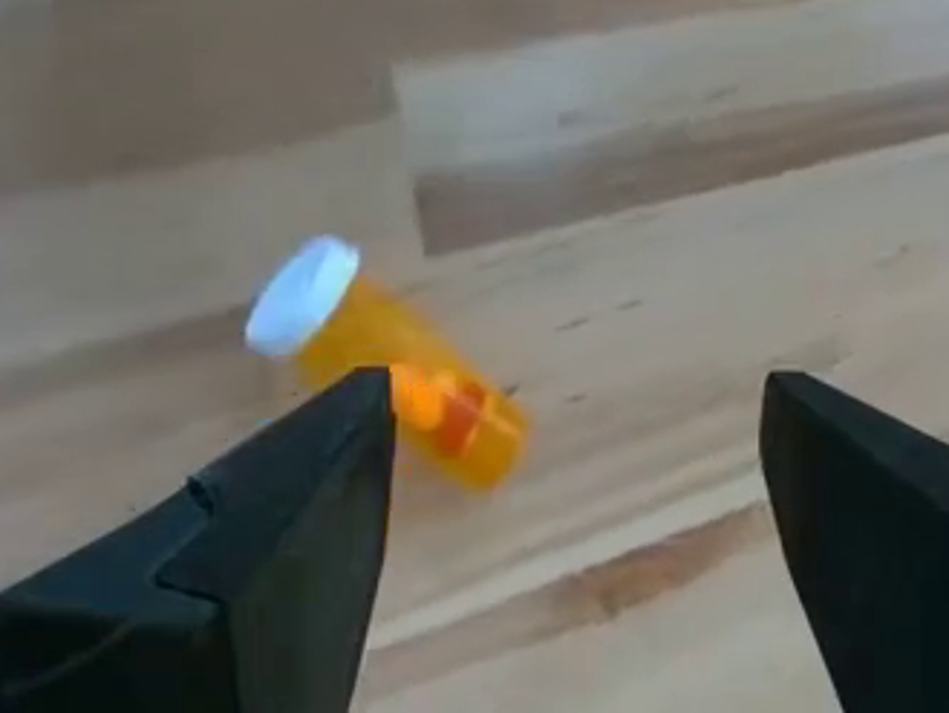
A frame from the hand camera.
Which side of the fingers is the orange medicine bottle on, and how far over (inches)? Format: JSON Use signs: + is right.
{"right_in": -2.0}
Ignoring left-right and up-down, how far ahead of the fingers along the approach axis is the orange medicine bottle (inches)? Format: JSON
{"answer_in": 3.5}
